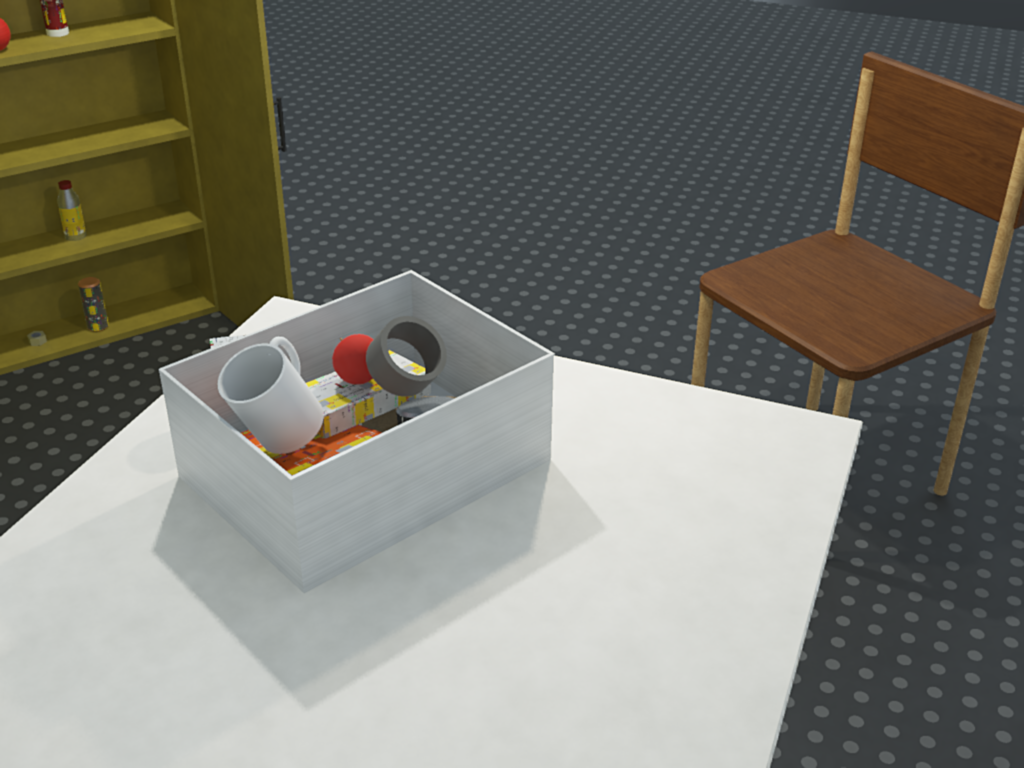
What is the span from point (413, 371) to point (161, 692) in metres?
0.54

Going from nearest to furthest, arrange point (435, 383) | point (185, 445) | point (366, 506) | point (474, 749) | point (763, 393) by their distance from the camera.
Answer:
point (474, 749)
point (366, 506)
point (185, 445)
point (435, 383)
point (763, 393)

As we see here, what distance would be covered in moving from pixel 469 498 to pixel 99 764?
21.84 inches

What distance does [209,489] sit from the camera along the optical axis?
61.78 inches

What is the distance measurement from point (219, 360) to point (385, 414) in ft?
0.78

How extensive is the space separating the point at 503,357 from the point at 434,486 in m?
0.23

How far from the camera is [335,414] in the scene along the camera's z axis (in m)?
1.57

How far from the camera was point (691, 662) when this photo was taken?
4.483 ft

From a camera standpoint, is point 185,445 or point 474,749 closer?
point 474,749

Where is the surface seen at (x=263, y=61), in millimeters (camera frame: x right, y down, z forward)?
(-522, -677, 2586)

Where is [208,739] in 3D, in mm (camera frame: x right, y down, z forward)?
(-314, 367, 1272)

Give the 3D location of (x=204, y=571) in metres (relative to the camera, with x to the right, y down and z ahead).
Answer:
(-0.371, 0.226, 1.486)

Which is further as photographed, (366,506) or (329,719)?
(366,506)

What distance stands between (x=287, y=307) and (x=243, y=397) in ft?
1.70

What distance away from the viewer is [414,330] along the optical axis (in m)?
1.60

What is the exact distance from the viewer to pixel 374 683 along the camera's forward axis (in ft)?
4.39

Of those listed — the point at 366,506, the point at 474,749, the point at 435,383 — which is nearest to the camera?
the point at 474,749

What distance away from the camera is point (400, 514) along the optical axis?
151.3 centimetres

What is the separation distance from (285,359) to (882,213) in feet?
9.12

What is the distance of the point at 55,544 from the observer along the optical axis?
60.05 inches

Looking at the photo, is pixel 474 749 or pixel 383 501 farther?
pixel 383 501

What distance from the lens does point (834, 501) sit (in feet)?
5.27

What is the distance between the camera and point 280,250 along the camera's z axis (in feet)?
9.32
